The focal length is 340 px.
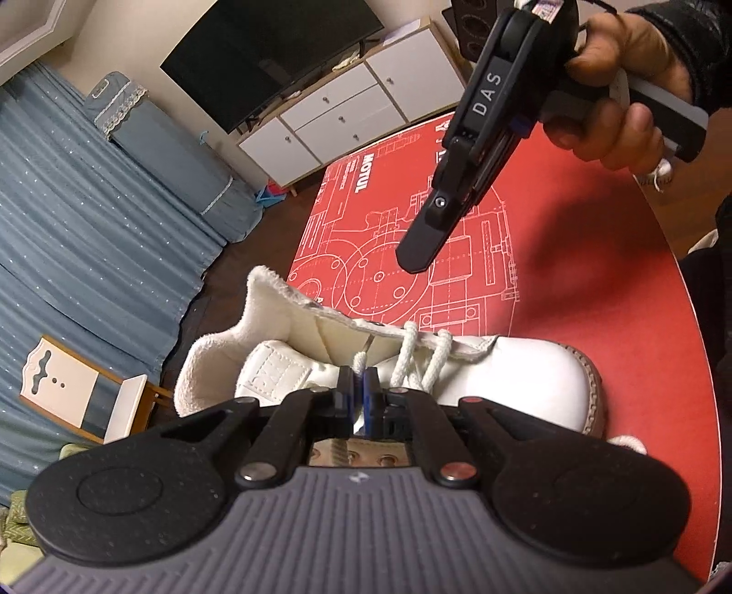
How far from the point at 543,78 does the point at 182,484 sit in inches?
8.96

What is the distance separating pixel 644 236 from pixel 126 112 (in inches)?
103.85

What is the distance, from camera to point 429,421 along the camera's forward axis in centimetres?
8.5

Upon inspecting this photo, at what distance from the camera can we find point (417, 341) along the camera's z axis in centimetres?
16.6

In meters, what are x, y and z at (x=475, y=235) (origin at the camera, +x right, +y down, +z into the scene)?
(0.105, -0.050, 0.293)

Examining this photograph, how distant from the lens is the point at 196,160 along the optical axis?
7.069ft

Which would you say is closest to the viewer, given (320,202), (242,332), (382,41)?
(242,332)

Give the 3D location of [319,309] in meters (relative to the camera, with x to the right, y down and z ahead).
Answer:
(-0.019, 0.009, 0.170)

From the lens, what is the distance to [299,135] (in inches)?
75.20

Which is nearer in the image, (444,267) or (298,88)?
(444,267)

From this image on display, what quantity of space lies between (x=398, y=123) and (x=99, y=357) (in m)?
2.336

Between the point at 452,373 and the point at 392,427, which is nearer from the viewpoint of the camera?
the point at 392,427

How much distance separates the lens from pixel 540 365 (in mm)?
146

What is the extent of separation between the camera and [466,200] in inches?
7.08

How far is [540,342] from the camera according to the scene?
0.521ft

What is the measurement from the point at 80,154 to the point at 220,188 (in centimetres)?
119.1

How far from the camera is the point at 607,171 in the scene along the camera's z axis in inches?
9.34

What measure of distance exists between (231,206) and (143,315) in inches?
40.94

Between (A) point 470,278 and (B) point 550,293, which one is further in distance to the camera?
(A) point 470,278

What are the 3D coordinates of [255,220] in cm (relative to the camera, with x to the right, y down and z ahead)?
(-79.8, -54.3, 253.8)

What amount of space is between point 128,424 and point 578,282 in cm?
157.8

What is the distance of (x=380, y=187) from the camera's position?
42.6 cm

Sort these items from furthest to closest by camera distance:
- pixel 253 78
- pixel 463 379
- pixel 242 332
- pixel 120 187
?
1. pixel 120 187
2. pixel 253 78
3. pixel 242 332
4. pixel 463 379
